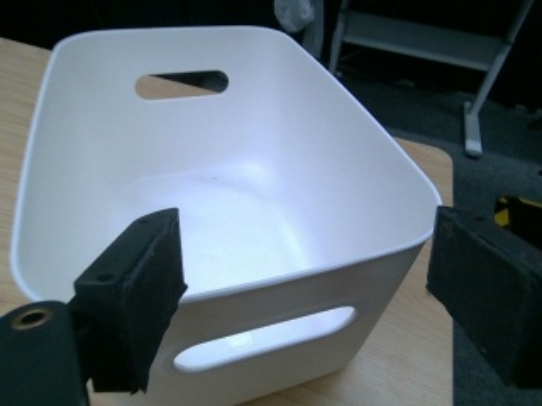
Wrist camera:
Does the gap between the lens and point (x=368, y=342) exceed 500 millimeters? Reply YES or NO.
NO
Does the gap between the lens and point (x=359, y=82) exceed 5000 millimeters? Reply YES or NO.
NO
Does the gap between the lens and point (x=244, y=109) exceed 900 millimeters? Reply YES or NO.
NO
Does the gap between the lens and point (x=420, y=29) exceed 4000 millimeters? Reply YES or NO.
NO
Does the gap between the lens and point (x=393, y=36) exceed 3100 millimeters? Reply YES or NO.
NO
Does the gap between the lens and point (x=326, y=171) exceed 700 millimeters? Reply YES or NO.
NO
